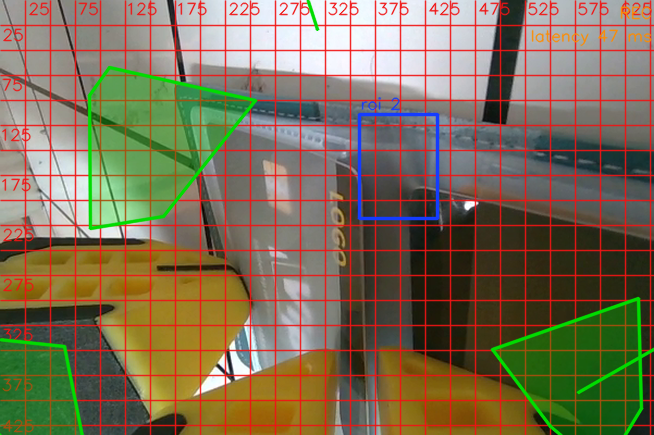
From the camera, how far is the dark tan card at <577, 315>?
The depth is 5.9cm.

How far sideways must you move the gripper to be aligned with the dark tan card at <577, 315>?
3.0cm right, more or less.

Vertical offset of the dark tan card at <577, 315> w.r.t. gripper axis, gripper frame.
The dark tan card at <577, 315> is 3.3cm up.

